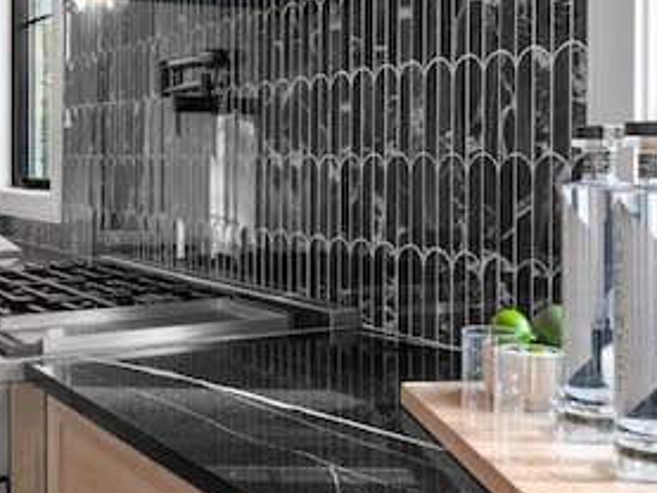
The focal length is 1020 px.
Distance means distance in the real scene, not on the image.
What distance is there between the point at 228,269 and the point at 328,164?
0.45m

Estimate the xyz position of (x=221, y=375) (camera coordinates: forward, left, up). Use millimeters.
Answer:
(1438, 150, -180)

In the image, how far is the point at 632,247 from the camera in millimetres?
911

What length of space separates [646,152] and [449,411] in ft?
1.20

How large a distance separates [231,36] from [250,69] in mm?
116

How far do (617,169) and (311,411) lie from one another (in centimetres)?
46

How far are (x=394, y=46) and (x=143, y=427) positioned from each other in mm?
830

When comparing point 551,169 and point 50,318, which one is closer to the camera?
point 551,169

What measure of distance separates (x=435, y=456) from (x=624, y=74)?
57 cm

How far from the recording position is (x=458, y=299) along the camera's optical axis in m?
1.59

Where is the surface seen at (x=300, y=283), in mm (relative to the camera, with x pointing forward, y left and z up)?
(1975, 56, -70)

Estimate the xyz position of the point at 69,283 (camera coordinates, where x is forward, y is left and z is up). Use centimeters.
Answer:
(222, 57, -8)

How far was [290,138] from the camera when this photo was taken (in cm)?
199

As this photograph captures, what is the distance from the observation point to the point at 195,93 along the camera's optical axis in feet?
7.53

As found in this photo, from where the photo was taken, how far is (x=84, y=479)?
4.47ft

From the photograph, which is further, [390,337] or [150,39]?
[150,39]

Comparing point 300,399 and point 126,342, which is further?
point 126,342

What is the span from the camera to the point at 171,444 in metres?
1.09

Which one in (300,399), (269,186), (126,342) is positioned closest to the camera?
(300,399)

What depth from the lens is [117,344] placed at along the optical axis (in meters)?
1.61

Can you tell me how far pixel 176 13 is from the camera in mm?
2411

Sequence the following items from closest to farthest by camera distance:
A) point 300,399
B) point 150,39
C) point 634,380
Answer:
1. point 634,380
2. point 300,399
3. point 150,39

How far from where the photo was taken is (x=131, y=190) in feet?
8.81
